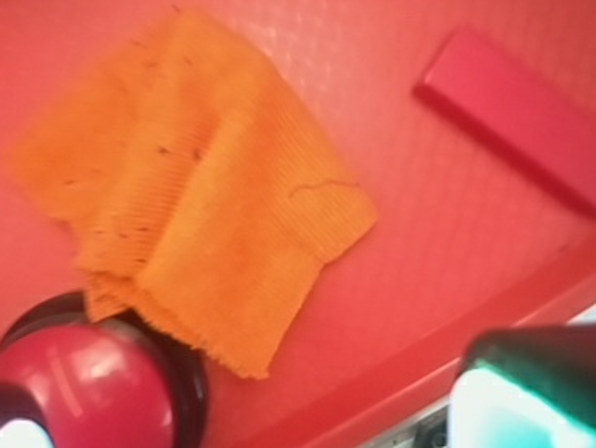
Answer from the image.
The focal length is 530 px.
The distance separating the surface at (450, 361) and the surface at (418, 36) is roughly thirteen centimetres.
A straight line from the surface at (335, 424) to the surface at (76, 242) would be thirteen centimetres long.
In this image, the depth of the surface at (145, 260) is roughly nineteen centimetres.
The camera sees the surface at (79, 144) at a depth of twenty-one centimetres.
